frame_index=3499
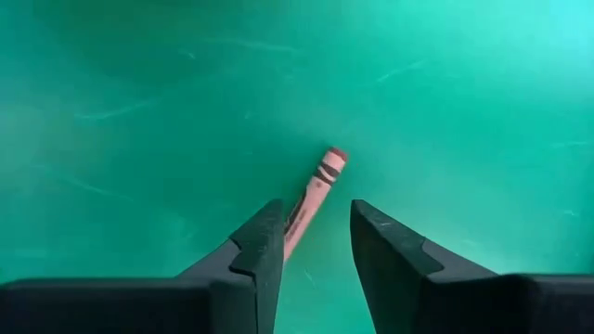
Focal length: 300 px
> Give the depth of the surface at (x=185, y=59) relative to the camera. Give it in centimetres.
10.8 cm.
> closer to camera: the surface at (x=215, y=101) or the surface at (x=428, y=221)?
The surface at (x=215, y=101).
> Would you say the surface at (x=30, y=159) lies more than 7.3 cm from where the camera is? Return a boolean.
True
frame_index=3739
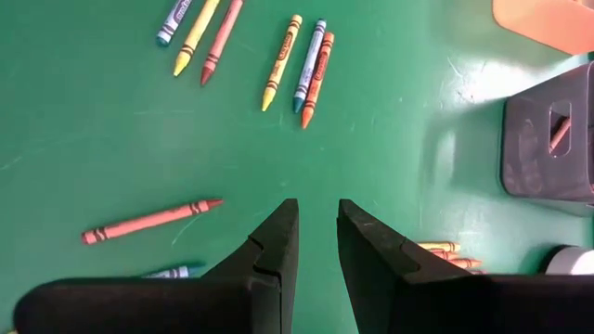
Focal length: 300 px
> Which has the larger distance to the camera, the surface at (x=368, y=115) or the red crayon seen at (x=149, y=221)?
The surface at (x=368, y=115).
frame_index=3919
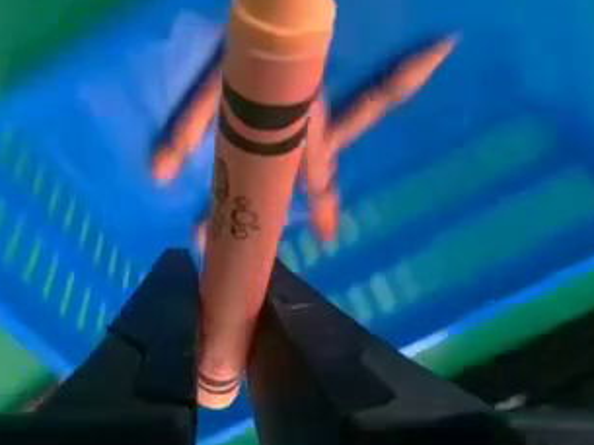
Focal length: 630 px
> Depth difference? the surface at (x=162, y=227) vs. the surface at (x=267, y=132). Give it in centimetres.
13.3 cm.
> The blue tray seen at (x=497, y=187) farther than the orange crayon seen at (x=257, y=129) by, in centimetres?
13.4 cm.
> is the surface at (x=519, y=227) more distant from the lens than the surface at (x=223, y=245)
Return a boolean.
True
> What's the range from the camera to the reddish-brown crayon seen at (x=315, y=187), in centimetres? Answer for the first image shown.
12.2 cm.
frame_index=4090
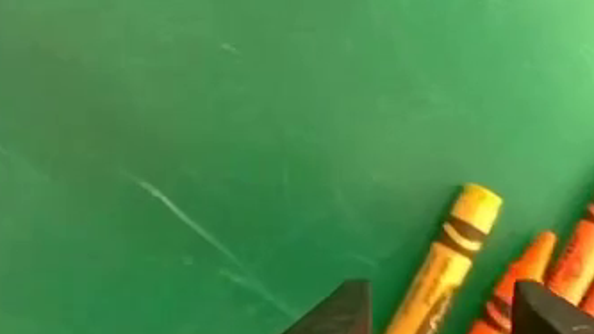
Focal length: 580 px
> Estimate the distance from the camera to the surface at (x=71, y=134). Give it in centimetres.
12.0 cm.
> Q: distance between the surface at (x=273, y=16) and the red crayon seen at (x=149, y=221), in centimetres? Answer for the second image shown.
19.3 cm.
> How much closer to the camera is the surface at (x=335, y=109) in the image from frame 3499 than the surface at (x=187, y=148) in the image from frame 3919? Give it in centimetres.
5.7 cm.
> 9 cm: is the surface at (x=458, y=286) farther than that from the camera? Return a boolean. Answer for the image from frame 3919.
True
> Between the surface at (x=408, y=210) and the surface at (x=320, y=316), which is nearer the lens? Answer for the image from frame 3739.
The surface at (x=320, y=316).
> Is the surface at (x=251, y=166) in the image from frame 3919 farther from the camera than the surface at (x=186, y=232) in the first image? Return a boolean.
False
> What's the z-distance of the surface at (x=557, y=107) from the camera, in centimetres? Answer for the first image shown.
14.0 cm.
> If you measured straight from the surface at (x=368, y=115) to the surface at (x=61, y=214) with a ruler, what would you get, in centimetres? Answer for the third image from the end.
24.8 cm.
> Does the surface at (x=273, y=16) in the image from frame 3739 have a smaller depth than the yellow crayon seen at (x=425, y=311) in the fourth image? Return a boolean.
False
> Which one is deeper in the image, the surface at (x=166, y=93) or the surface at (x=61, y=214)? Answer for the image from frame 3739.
The surface at (x=166, y=93).
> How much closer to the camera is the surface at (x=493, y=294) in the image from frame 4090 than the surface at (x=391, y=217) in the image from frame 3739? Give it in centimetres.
15.9 cm.
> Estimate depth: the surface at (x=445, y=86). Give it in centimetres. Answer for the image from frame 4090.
12.2 cm.
